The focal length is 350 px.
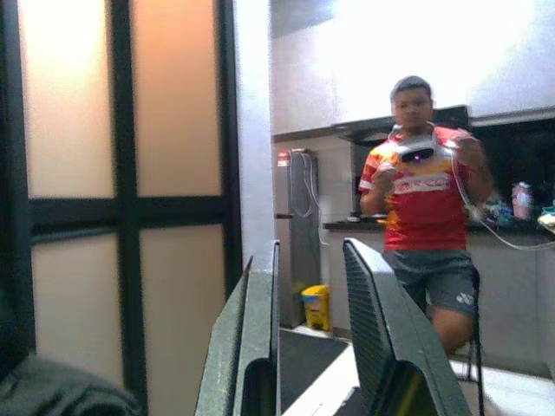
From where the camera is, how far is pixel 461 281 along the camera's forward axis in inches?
51.01

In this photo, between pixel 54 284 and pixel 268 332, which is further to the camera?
pixel 54 284

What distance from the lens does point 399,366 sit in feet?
0.218

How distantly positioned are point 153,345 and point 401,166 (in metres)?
1.122

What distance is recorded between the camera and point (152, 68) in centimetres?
94.7

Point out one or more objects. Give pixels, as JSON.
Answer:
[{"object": "yellow bin", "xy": [316, 307]}]

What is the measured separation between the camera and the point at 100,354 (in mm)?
838

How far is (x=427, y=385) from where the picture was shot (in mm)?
61

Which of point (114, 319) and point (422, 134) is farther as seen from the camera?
point (422, 134)

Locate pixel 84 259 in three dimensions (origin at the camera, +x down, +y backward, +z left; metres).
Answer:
(0.133, -0.815, 0.449)

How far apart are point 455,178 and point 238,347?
149.2 cm

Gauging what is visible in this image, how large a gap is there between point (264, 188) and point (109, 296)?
634 mm

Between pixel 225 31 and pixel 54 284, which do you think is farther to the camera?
pixel 225 31

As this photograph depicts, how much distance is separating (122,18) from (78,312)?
28.40 inches

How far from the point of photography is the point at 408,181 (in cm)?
143.8

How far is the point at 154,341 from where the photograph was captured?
3.114 feet

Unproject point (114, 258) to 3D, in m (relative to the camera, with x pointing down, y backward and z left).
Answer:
(0.140, -0.872, 0.405)

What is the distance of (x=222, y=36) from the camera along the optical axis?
114.9 cm
